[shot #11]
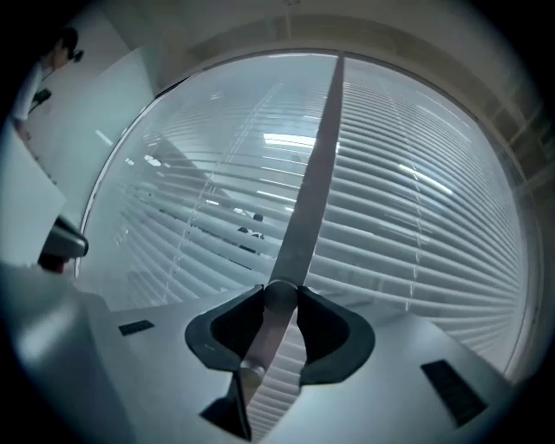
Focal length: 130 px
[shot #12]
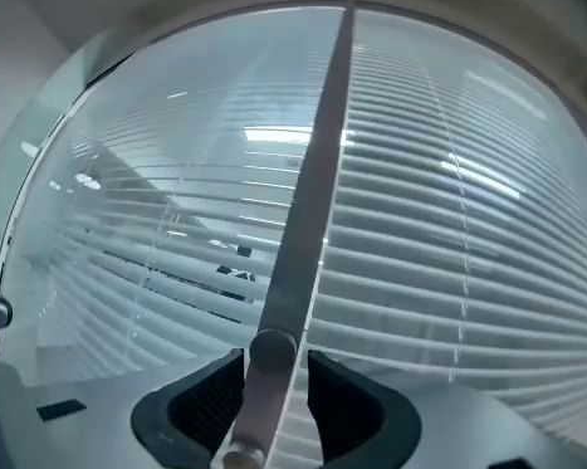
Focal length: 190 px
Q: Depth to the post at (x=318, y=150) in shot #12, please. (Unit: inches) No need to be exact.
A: approximately 7 inches
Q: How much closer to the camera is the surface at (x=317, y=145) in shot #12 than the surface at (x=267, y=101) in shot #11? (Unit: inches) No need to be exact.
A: 2 inches
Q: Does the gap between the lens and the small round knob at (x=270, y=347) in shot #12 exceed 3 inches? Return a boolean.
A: true
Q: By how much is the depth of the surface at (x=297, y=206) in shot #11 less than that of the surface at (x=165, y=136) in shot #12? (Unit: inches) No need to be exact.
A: 4 inches
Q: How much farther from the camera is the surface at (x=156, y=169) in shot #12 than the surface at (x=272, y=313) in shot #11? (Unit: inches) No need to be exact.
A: 5 inches
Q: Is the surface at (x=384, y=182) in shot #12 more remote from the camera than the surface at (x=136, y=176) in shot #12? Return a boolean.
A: false
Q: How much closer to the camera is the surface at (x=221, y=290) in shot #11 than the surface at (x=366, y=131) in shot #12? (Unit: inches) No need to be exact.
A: 2 inches
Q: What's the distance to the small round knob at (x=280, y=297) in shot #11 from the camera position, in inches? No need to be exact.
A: approximately 4 inches
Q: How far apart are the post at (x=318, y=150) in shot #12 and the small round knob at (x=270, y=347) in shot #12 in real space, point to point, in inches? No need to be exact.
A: approximately 7 inches
